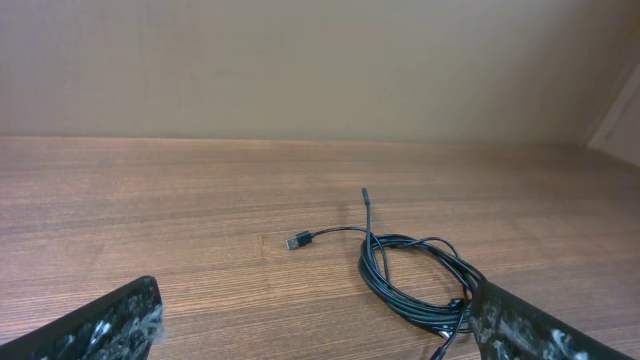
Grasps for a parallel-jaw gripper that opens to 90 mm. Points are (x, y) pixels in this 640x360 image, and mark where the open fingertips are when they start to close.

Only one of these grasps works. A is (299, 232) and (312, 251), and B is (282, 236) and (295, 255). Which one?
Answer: A

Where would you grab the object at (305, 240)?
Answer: [[278, 246], [322, 238]]

